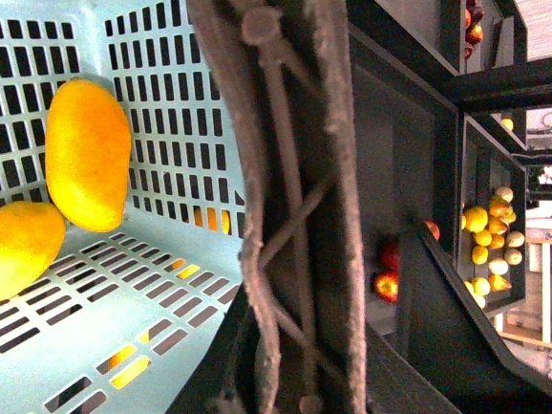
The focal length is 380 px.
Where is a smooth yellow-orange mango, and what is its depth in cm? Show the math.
Pixel: (88, 127)
Edge pixels: (82, 227), (92, 83)
Size in pixels = √((92 − 82)² + (227 − 83)²) = 144 px
True size ≈ 10.6 cm
Depth = focal length × true size / size in pixels = 380 × 10.6 / 144 = 28.0 cm
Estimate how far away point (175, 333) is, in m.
0.251
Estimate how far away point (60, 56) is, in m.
0.292
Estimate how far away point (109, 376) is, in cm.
21.1
